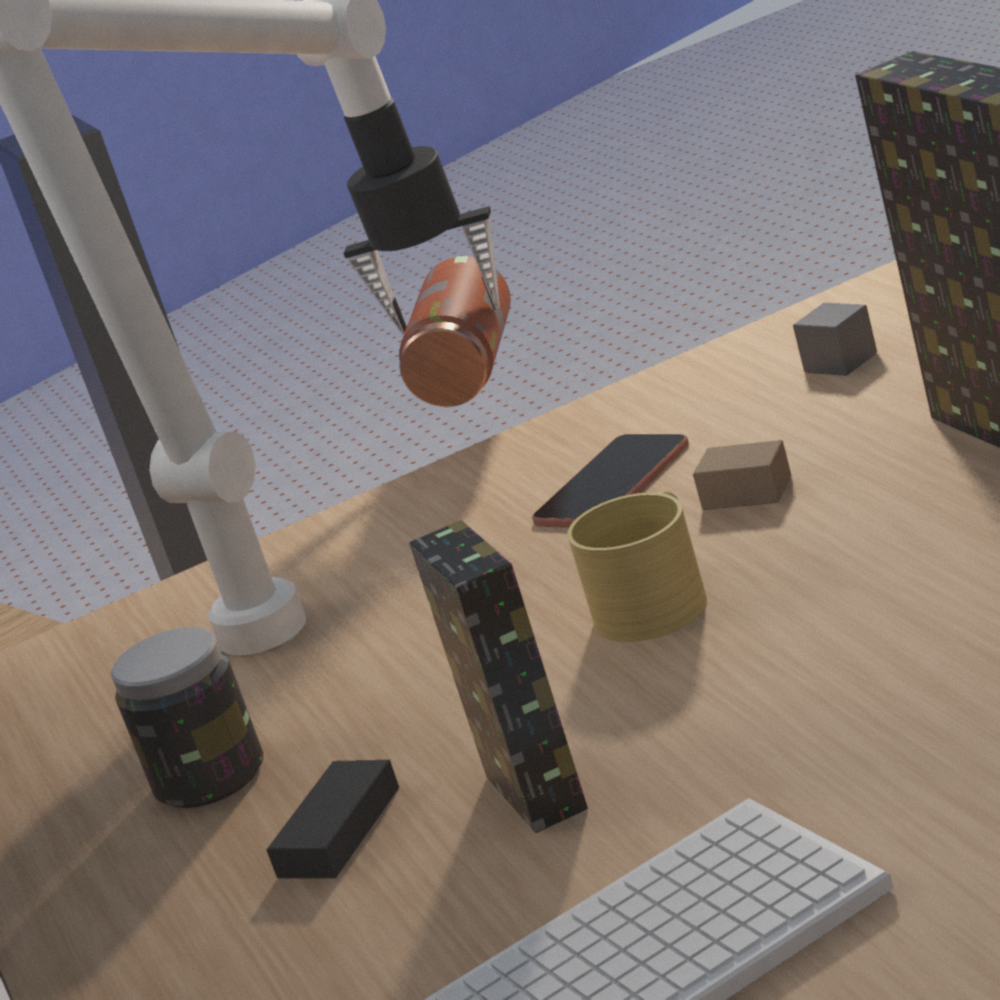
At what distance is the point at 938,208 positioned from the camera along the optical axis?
1689 mm

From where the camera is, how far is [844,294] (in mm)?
2132

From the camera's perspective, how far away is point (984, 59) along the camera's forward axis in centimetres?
581.3

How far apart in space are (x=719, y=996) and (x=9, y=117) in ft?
2.604

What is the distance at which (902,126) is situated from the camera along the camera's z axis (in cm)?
168.9

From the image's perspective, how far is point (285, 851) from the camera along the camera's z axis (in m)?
1.470

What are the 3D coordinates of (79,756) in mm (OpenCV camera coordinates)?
(-314, 191, 1720)

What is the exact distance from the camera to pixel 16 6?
5.121 ft

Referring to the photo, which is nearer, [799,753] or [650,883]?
[650,883]

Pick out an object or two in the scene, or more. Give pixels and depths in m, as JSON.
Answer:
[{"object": "jar", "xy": [453, 334], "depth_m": 1.956}, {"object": "mug", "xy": [639, 572], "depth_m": 1.614}]

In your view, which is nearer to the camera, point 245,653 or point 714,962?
point 714,962

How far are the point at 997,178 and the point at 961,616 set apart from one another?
308mm

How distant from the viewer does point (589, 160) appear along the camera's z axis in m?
5.986

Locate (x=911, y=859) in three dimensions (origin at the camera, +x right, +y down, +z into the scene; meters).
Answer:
(0.234, 0.205, 1.312)

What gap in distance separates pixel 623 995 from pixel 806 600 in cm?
45.2

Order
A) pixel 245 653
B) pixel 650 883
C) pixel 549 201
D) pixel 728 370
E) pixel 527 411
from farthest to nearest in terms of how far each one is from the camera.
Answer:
pixel 549 201, pixel 527 411, pixel 728 370, pixel 245 653, pixel 650 883

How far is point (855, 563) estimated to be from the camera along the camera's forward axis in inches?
65.04

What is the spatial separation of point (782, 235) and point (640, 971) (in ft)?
12.847
